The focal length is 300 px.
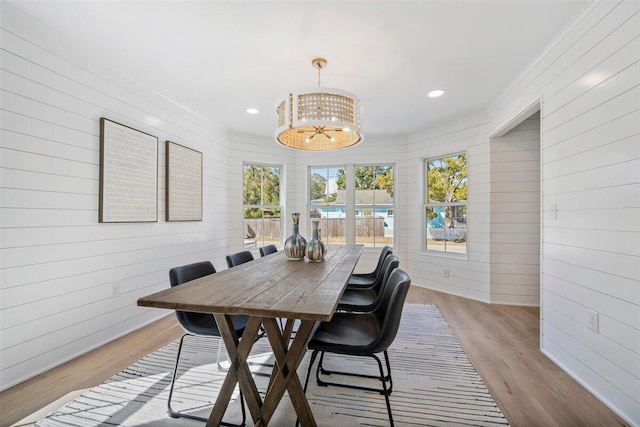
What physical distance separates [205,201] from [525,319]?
13.5ft

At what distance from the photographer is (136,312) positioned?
2988mm

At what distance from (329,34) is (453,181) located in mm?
3034

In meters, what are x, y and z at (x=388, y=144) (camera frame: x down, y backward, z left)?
(-1.17, -5.05, -1.16)

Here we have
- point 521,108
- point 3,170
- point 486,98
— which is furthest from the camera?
point 486,98

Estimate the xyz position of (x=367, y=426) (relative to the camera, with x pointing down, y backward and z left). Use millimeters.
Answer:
(1146, -1604, -256)

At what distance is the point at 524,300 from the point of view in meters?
3.67

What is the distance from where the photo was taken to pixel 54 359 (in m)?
2.22

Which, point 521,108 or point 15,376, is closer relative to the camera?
point 15,376

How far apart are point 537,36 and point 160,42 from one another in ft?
9.45

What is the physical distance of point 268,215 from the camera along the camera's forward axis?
5.07 meters

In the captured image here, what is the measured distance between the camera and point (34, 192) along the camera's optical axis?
2072 mm

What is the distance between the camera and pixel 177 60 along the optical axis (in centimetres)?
258

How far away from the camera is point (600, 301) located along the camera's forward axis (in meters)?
1.82

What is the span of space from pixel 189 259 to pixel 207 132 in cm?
175

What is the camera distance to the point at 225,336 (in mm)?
1460

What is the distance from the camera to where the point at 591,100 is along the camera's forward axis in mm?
1913

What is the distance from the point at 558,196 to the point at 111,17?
3451mm

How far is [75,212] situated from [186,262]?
4.94ft

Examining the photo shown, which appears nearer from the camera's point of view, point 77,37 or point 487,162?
point 77,37

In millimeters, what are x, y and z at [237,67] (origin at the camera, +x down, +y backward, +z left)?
(-1323, -2703, 748)

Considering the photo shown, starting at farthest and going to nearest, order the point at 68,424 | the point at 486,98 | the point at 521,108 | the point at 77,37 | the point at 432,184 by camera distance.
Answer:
the point at 432,184
the point at 486,98
the point at 521,108
the point at 77,37
the point at 68,424

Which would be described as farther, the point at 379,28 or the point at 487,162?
the point at 487,162
